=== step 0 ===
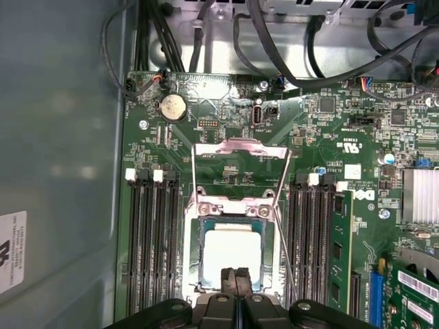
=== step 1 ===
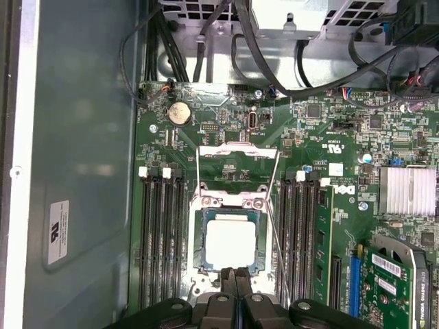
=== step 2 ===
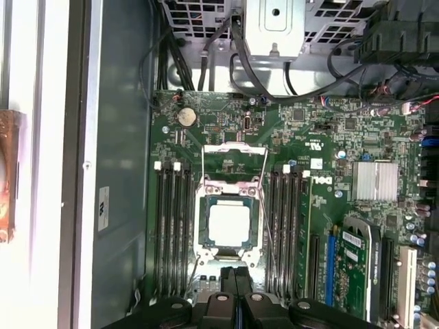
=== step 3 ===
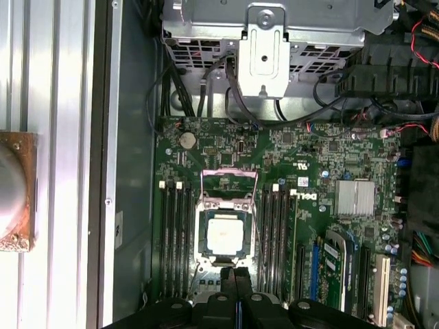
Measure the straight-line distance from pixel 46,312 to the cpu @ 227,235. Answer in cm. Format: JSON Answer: {"estimate_cm": 27.4}
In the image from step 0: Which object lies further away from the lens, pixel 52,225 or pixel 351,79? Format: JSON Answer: {"estimate": "pixel 351,79"}
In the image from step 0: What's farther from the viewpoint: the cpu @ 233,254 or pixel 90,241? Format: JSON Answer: {"estimate": "cpu @ 233,254"}
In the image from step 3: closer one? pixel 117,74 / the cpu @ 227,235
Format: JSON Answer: {"estimate": "pixel 117,74"}
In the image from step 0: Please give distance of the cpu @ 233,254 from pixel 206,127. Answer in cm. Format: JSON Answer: {"estimate_cm": 10.2}
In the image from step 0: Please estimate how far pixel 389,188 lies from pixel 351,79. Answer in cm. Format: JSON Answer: {"estimate_cm": 9.4}
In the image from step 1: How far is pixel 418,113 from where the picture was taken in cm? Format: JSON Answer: {"estimate_cm": 25.0}
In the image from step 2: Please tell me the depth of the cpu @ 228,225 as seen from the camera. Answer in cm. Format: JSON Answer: {"estimate_cm": 29.5}
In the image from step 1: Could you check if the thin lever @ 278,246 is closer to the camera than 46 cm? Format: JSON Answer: {"estimate": true}
